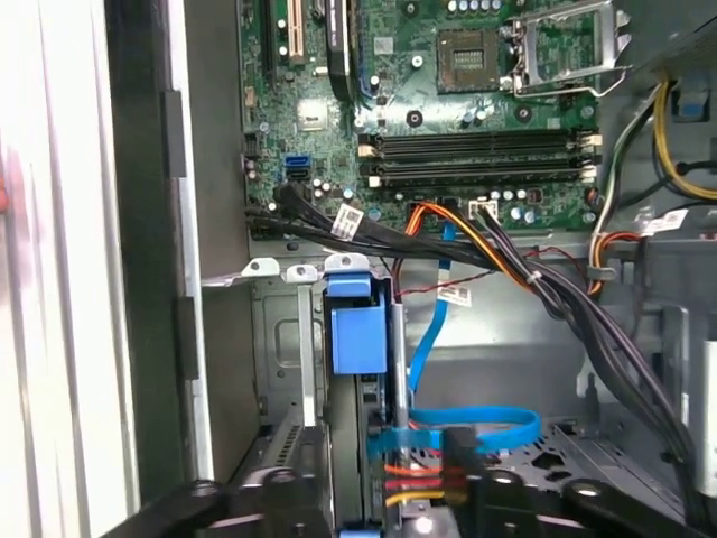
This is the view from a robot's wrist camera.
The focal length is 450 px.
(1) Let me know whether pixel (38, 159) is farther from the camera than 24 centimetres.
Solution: Yes
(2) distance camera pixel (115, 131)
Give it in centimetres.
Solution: Approximately 15.8 centimetres
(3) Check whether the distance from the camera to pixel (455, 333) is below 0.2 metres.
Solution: No
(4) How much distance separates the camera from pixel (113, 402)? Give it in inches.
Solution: Approximately 13.7 inches
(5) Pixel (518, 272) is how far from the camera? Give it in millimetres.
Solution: Approximately 257 millimetres
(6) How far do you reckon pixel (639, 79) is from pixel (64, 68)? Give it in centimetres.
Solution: Approximately 41.0 centimetres
